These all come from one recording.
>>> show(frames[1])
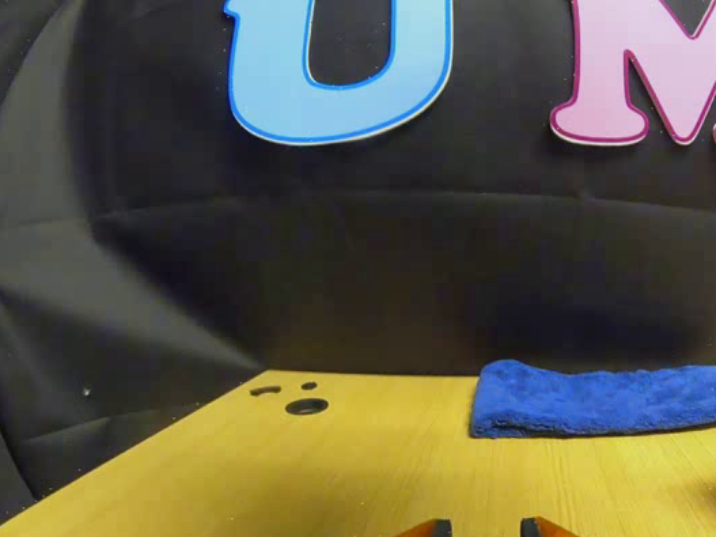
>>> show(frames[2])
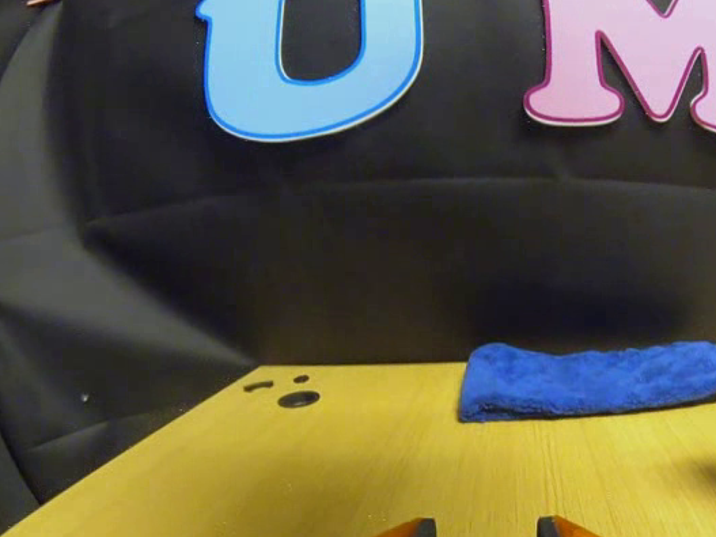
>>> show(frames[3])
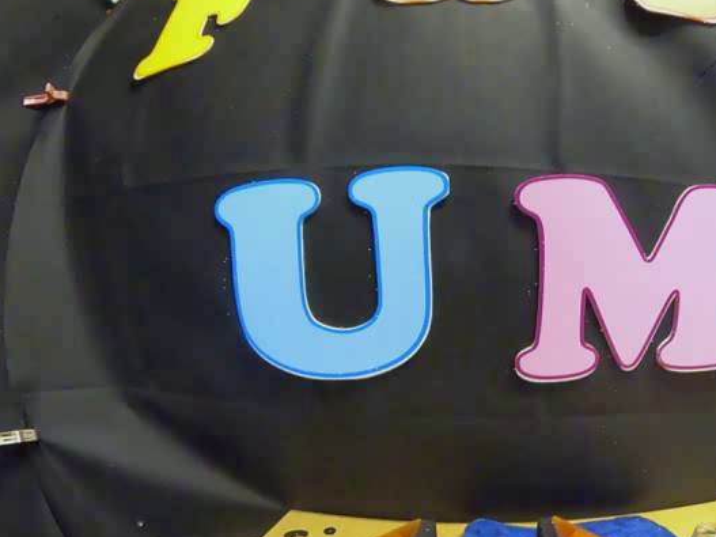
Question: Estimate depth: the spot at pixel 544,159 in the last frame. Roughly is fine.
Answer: 0.52 m

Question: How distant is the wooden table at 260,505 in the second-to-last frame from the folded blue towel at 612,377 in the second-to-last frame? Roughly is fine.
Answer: 0.39 m

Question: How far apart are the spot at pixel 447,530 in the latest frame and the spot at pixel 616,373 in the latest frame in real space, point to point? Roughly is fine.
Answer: 0.44 m

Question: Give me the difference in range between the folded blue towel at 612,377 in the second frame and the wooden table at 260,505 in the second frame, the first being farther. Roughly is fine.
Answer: 0.11 m

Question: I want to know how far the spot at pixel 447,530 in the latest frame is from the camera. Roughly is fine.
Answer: 0.61 m

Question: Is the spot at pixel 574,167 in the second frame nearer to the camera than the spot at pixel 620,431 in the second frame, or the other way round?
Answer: the spot at pixel 620,431 in the second frame

